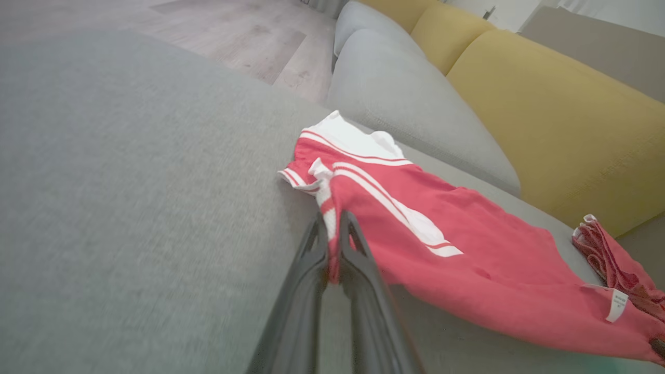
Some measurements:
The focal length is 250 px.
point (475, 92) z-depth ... 117 cm
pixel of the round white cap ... no round white cap in this image
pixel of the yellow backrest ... (571, 120)
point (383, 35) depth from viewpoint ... 131 cm
